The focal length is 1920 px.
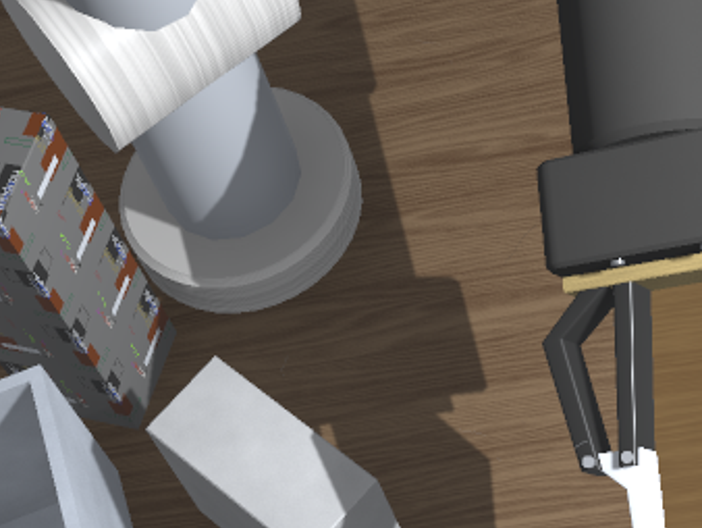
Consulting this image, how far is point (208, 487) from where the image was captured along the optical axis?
0.901 metres

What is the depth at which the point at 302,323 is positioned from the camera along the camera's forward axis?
3.387 feet

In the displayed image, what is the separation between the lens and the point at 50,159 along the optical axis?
881 millimetres

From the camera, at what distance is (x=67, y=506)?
86.7 centimetres

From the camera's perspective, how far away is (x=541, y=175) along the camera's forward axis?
0.721 metres

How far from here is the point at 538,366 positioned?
3.245 ft

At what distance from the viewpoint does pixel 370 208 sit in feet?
3.481

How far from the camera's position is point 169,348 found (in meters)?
1.039

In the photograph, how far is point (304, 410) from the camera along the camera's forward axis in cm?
100.5
